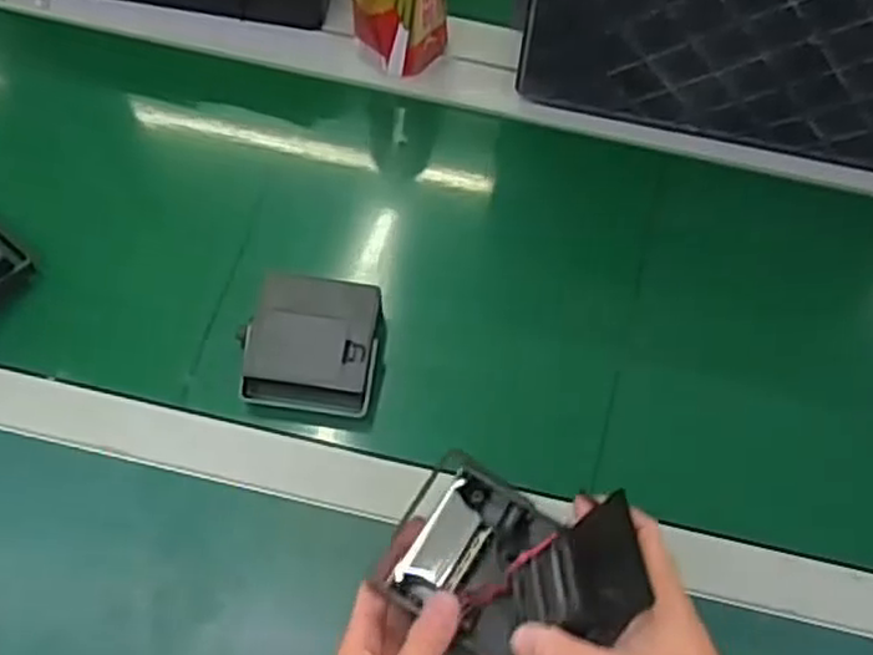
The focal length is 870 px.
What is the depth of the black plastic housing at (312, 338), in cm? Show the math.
Edge pixels: (312, 277), (313, 413)
Physical size ≈ 9.7 cm
Size in the image = √((313 - 312)² + (413 - 277)²) = 136 px
Depth = focal length · physical size / size in the image = 870 · 9.7 / 136 = 62.1 cm
